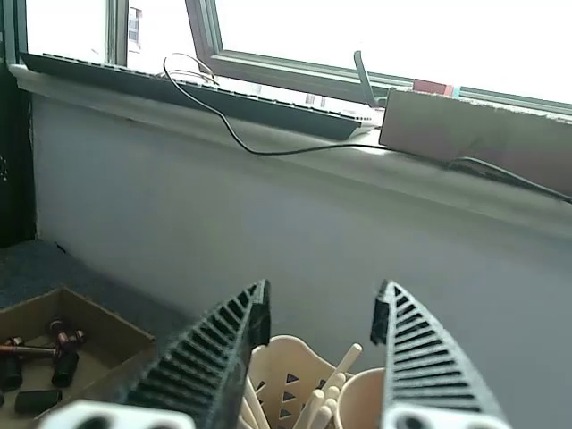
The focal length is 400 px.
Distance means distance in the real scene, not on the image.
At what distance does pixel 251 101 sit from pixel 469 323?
306 millimetres

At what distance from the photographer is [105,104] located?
0.495m

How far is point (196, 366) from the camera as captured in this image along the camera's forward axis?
0.089 m

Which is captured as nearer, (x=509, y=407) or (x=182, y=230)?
(x=509, y=407)

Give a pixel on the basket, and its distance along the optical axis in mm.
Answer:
(281,371), 286 mm

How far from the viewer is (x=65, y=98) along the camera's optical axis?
0.529m

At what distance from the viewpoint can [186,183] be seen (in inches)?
20.07

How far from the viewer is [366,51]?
0.757 meters

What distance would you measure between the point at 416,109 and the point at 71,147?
1.632 ft

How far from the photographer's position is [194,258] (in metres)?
0.535

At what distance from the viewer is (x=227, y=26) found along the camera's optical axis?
85.2 cm

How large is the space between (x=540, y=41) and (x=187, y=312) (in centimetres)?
67.7

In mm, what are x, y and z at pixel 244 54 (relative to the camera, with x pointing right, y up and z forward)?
(-112, 345, 865)

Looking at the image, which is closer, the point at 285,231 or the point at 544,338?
the point at 544,338

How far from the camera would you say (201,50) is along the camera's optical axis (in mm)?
870

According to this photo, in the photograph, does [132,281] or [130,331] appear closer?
[130,331]

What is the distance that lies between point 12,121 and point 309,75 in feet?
1.644

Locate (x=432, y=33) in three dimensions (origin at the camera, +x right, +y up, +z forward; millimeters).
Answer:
(233, 312, 695)
